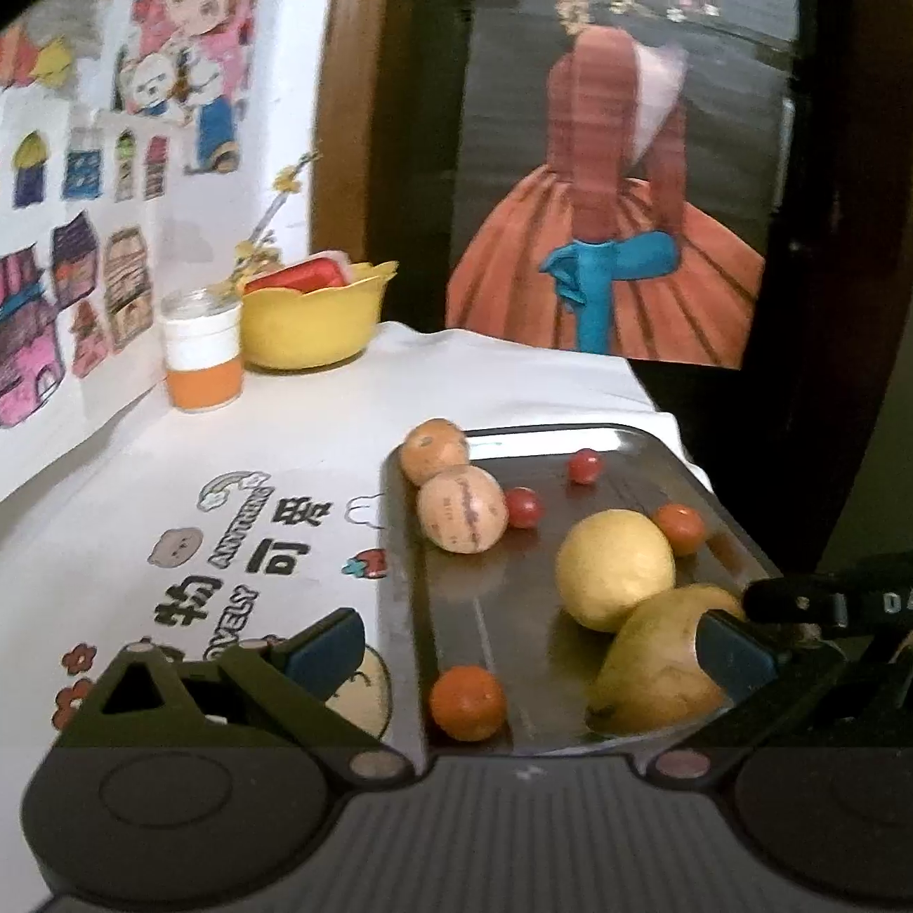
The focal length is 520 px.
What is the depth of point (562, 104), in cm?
71.3
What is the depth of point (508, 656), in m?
0.230
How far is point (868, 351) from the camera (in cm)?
76.4
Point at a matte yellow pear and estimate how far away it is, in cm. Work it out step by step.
Location: (613, 559)
Edges: (562, 603), (658, 528)
Size in pixels = sqrt((658 - 562)^2 + (603 - 528)^2) = 122 px
Real size: about 5.6 cm
Depth = focal length * real size / size in pixels = 520 * 5.6 / 122 = 23.9 cm
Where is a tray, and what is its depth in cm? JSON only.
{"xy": [488, 609], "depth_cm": 25.6}
